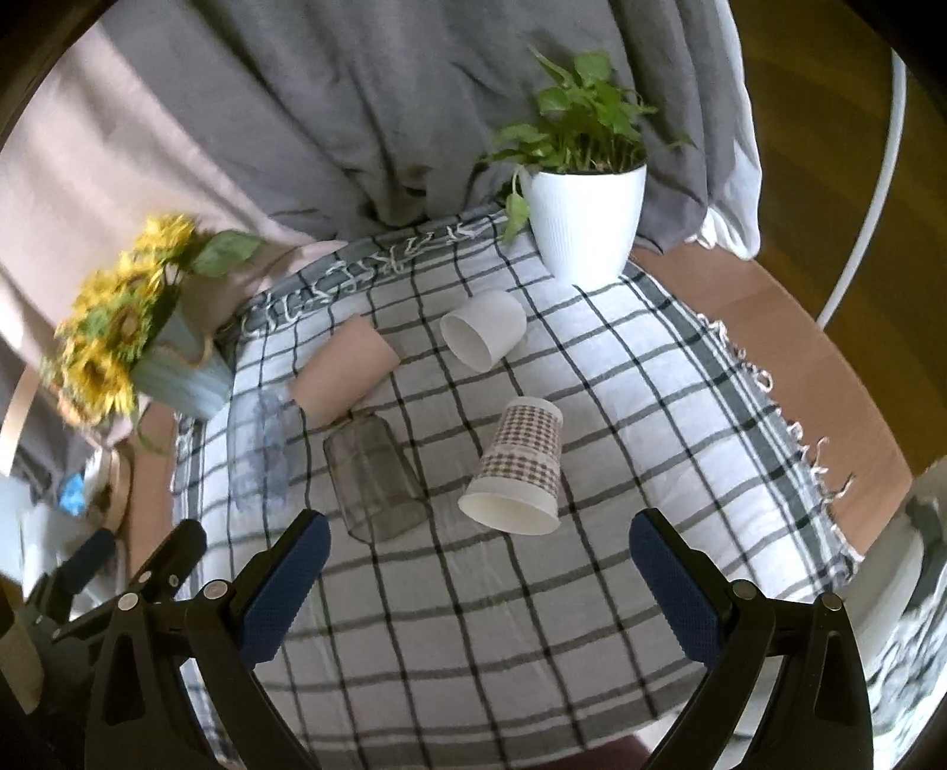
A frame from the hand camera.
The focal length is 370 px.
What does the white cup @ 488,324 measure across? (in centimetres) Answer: Maybe 8.5 centimetres.
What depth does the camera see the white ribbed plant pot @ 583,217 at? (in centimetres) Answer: Estimated at 32.0 centimetres.
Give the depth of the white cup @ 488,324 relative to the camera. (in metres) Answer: Its depth is about 0.328 metres.
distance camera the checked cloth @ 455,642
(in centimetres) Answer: Its depth is about 24.3 centimetres.
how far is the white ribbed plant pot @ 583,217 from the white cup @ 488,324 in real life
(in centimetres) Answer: The distance is about 15.0 centimetres.
